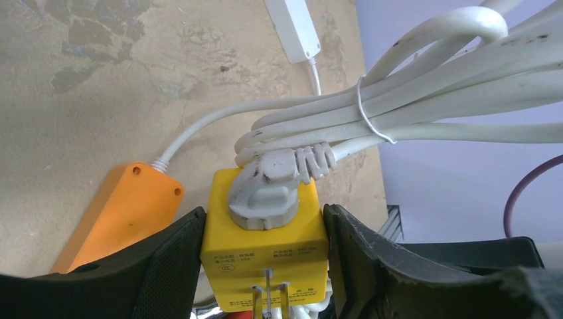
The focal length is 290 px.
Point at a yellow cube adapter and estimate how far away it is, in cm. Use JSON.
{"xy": [286, 249], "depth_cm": 12.6}
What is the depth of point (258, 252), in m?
0.125
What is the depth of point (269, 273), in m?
0.133
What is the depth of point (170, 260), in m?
0.096
